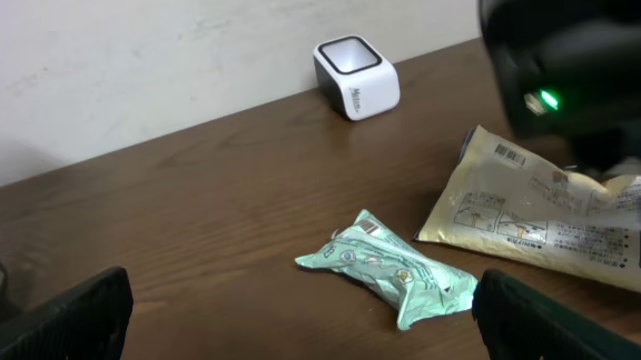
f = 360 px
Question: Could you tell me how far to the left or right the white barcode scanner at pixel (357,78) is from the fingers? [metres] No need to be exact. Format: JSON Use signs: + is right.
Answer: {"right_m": 0.08}

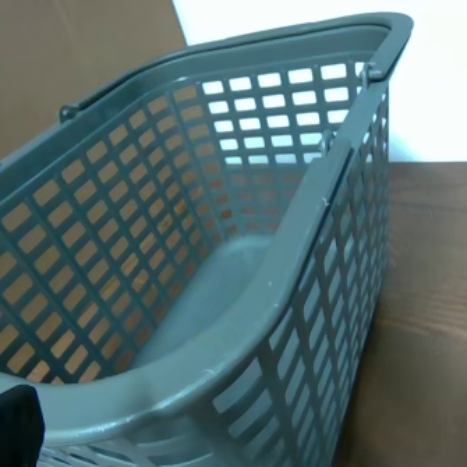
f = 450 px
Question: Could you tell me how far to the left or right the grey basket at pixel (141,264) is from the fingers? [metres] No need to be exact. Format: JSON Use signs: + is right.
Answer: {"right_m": -0.12}

